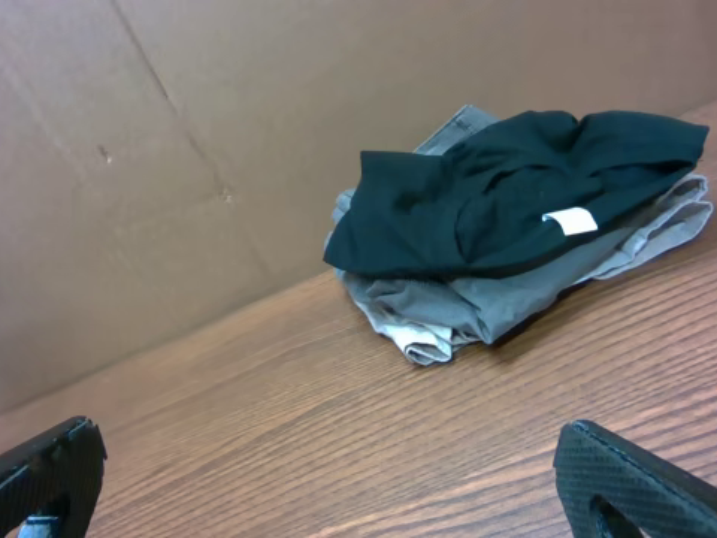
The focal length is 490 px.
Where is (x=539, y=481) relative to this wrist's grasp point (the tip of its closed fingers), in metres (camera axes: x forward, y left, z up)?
(0.184, -0.108, -0.085)

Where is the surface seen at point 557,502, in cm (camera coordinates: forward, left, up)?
(26.4, -10.6, -12.5)

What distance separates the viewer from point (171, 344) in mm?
646

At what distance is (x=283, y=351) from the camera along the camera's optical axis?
512 mm

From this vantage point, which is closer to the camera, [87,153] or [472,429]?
[472,429]

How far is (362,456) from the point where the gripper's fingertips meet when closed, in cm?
26.8

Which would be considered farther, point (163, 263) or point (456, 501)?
point (163, 263)

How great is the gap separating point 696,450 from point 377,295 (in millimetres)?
232

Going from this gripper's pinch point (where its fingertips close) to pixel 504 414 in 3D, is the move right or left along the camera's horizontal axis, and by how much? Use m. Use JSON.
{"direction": "right", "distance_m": 0.102}

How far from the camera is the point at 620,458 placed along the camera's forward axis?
78 mm

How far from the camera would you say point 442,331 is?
38.8cm

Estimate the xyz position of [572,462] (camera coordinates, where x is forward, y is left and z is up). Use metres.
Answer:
(0.092, -0.040, -0.036)

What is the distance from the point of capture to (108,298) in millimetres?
629

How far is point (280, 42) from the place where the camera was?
0.54 m

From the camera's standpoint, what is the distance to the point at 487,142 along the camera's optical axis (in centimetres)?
48.6

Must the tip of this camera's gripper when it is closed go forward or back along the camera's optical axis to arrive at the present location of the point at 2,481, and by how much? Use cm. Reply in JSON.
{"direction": "back", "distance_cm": 3.1}

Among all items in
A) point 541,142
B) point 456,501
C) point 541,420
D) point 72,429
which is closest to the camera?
point 72,429

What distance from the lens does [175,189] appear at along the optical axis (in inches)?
23.19

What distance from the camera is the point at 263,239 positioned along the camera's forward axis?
2.074 feet

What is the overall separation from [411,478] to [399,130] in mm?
421

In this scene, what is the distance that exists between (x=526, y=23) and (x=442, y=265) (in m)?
0.37

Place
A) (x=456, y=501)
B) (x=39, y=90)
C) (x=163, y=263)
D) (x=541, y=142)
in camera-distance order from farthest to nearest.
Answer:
(x=163, y=263) → (x=39, y=90) → (x=541, y=142) → (x=456, y=501)

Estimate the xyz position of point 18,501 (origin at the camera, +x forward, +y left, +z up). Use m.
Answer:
(0.067, 0.050, -0.034)

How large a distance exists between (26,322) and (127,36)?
0.40 meters

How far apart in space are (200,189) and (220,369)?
22.6cm

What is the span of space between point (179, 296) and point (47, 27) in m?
0.34
